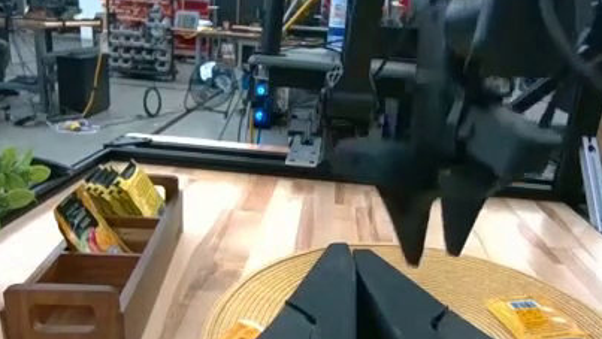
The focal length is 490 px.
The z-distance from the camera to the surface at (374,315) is 79 mm.
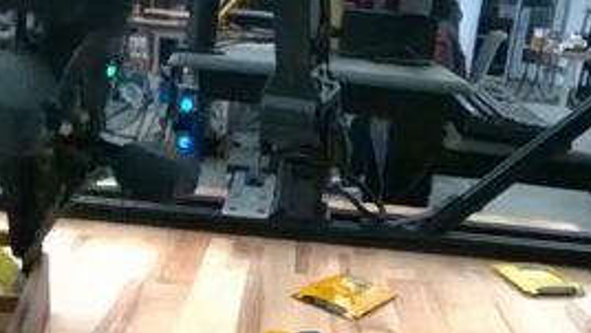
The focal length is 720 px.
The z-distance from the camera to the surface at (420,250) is 772 mm.
